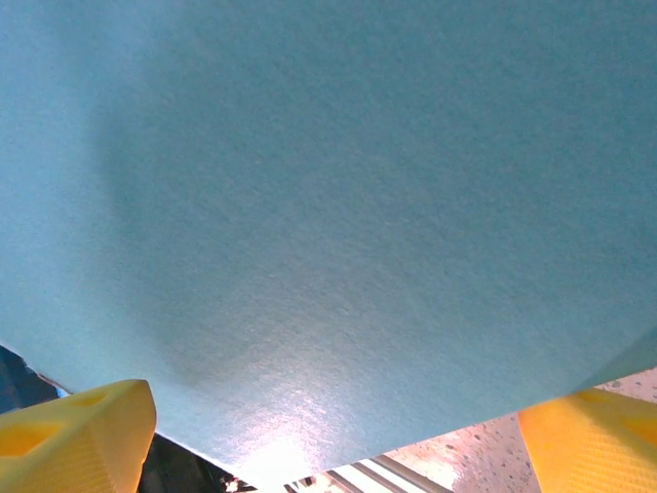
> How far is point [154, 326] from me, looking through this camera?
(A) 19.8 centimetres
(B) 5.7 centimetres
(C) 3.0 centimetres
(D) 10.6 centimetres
(D)
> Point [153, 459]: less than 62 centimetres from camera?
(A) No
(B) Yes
(B)
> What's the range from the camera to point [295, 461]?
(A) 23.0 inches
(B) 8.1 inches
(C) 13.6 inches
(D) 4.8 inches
(D)
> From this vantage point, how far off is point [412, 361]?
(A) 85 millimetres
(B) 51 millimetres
(A)
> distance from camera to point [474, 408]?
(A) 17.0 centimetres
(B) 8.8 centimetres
(B)
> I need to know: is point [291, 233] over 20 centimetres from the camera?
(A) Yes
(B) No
(B)
